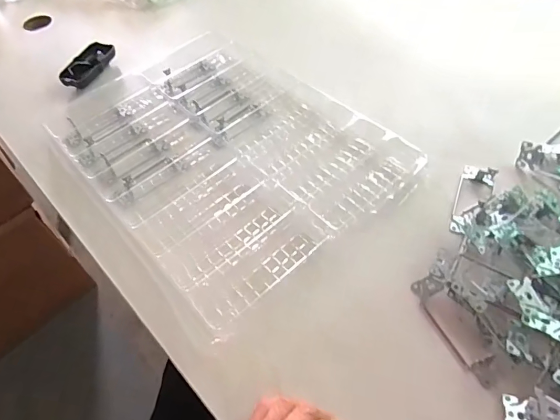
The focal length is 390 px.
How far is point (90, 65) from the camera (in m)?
0.661
